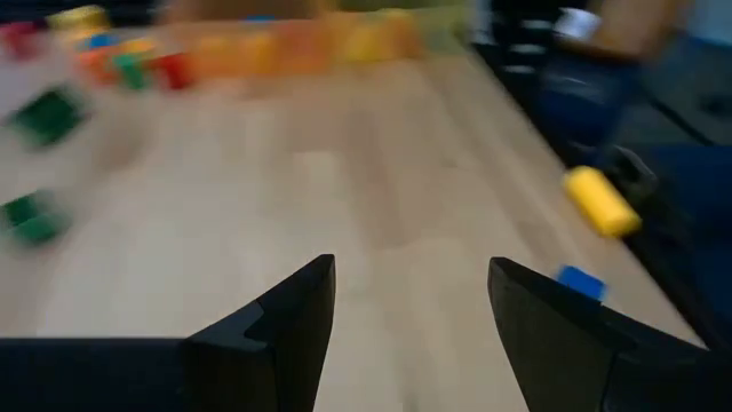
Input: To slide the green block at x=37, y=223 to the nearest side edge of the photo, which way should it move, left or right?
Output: left
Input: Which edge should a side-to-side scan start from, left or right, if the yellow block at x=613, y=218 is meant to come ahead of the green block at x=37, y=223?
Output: right
